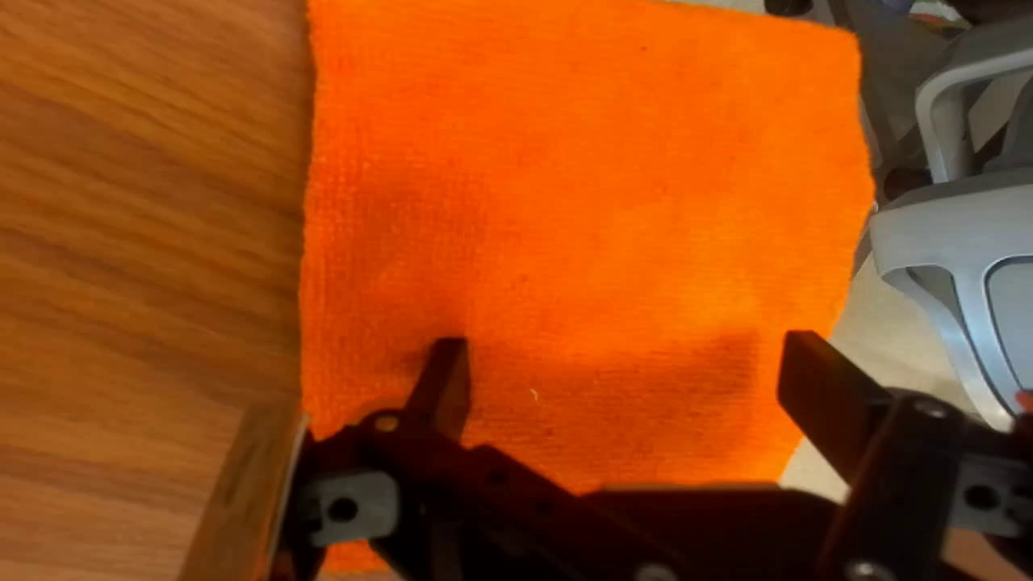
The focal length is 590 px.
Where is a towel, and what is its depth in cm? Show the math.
Location: (581, 201)
Edges: (304, 236), (852, 253)
Apparent size = sqrt((852 - 304)^2 + (253 - 236)^2) = 548 px
Actual size ≈ 16.1 cm
Distance = focal length * actual size / apparent size = 590 * 16.1 / 548 = 17.3 cm
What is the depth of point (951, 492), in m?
0.088
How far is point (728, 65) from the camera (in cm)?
16.6
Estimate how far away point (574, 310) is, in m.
0.164
